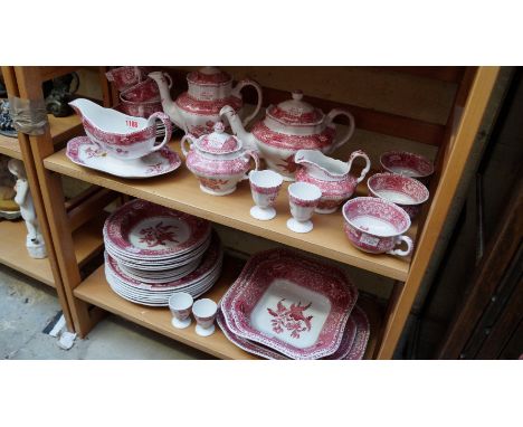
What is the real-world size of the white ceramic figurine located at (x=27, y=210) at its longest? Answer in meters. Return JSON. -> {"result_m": 0.23}
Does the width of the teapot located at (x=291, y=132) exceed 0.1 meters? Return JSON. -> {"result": true}
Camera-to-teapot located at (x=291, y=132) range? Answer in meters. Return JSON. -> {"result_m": 1.20}
